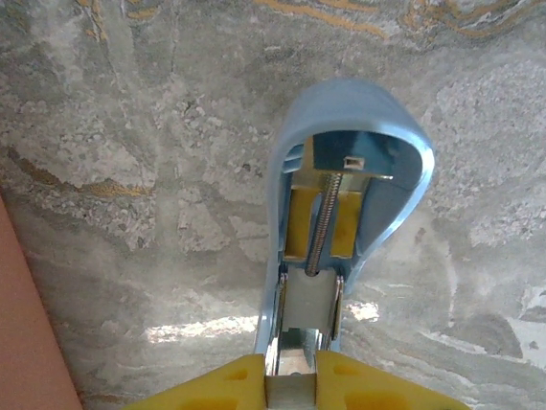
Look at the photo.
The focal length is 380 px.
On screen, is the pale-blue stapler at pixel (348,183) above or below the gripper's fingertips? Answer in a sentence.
The pale-blue stapler at pixel (348,183) appears above the gripper's fingertips in the 2D image.
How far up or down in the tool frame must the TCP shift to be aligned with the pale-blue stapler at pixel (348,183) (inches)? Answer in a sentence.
For the arm to point straight at the pale-blue stapler at pixel (348,183), its up/down shift in the gripper's frame is 1.8 in up.
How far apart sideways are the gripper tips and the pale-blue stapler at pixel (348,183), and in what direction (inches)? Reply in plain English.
0.5 in right to line up with the pale-blue stapler at pixel (348,183).
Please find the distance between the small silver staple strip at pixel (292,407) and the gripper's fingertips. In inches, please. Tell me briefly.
0.4 in, roughly.
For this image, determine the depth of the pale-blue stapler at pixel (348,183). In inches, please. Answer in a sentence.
It's about 3.4 in away.
